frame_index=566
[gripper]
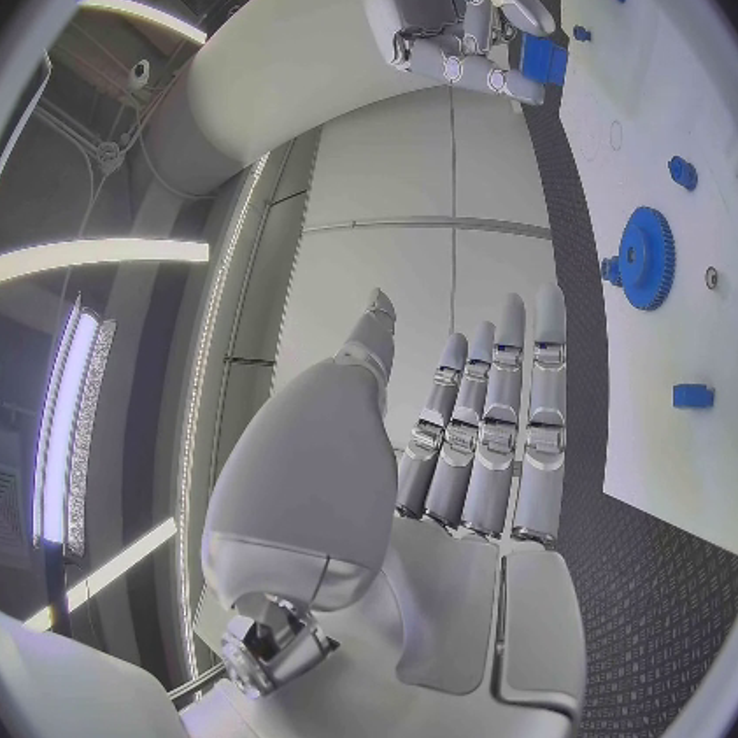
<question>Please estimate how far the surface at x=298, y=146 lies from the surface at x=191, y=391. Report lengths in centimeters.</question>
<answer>171 centimeters</answer>
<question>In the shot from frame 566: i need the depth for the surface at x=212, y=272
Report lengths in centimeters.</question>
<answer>127 centimeters</answer>
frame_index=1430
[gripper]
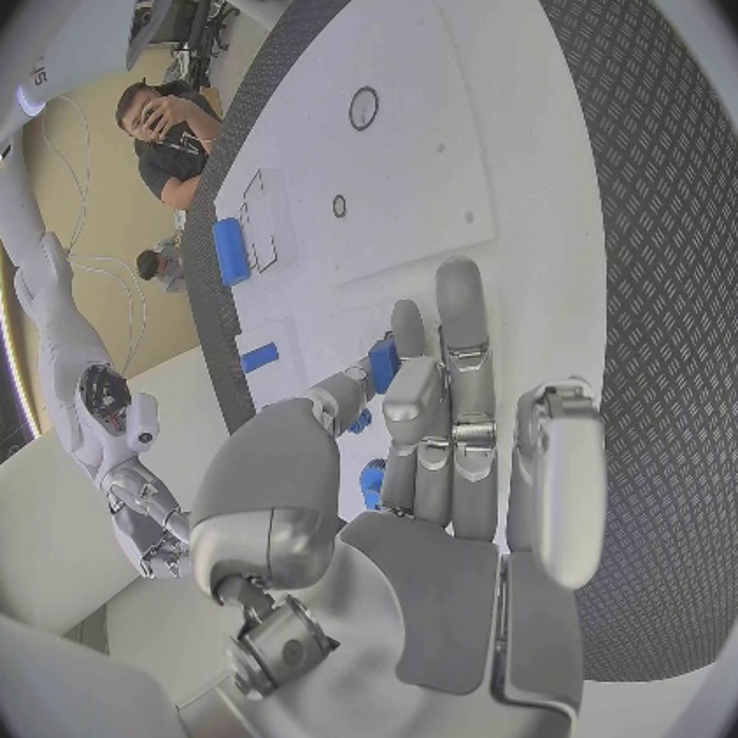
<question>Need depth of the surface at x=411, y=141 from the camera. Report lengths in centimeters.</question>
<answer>10 centimeters</answer>
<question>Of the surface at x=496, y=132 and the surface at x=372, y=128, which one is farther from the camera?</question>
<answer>the surface at x=372, y=128</answer>
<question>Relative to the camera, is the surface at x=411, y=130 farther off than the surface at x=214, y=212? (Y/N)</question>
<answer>N</answer>
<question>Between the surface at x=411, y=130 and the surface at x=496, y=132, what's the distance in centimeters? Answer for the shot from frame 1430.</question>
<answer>4 centimeters</answer>
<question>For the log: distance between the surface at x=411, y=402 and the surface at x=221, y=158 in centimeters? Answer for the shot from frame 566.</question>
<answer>163 centimeters</answer>
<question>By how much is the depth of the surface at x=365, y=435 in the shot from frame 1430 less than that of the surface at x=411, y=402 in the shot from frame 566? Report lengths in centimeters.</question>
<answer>72 centimeters</answer>
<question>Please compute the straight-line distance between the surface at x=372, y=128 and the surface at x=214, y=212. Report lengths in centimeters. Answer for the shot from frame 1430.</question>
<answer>32 centimeters</answer>
